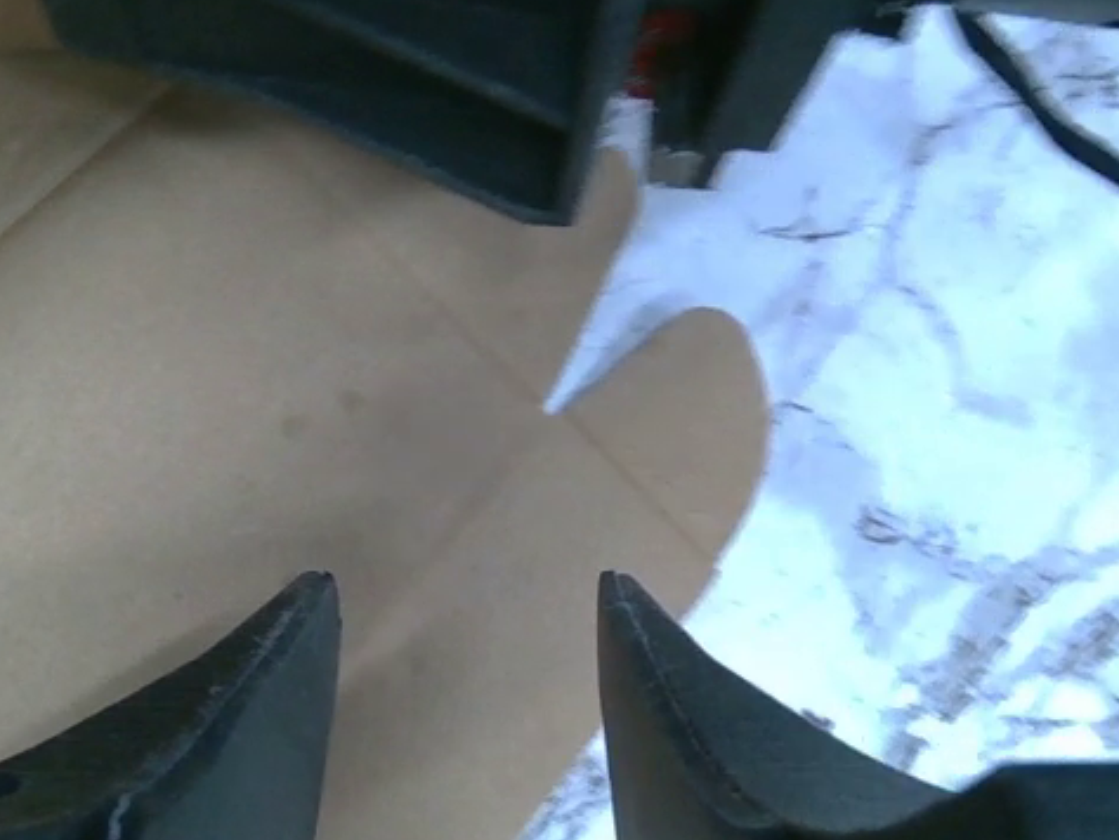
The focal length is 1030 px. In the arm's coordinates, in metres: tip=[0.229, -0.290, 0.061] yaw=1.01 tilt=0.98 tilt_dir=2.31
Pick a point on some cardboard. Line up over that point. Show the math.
Cardboard: at (8, 348)
Spot straight below the gripper: (381, 577)
Error right in the picture ≈ -0.064 m
Error up in the picture ≈ 0.039 m
Picture right, in the arm's axes = (cos(yaw), sin(yaw)) = (cos(1.01), sin(1.01)) = (0.532, 0.847)
Picture up, in the arm's axes = (-sin(yaw), cos(yaw)) = (-0.847, 0.532)
Move = error right × picture right + error up × picture up = -0.064 × (0.532, 0.847) + 0.039 × (-0.847, 0.532) = (-0.067, -0.033) m
Target = tip + move = (0.229, -0.290) + (-0.067, -0.033) = (0.162, -0.323) m
Distance to move = √((-0.067)² + (-0.033)²) = 0.075 m
Lined up before moving (within 0.02 m)? 0.075 ≥ 0.02, so no
